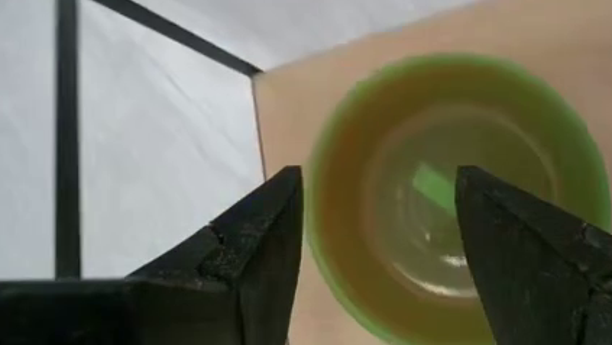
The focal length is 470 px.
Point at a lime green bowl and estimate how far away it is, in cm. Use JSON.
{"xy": [446, 110], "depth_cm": 20.1}
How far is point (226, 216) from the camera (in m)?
0.078
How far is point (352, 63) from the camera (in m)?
0.278
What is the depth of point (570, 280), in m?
0.063
